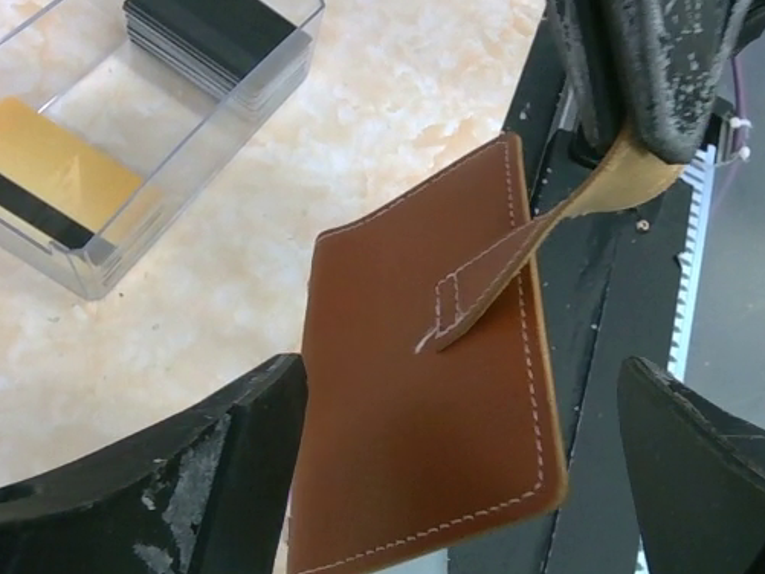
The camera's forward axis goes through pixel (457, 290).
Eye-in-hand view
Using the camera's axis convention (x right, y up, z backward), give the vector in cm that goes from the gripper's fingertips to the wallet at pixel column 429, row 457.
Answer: (-0.5, -1.4, 1.6)
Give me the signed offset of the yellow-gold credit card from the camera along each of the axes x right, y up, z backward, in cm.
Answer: (-18.7, 4.8, -30.7)
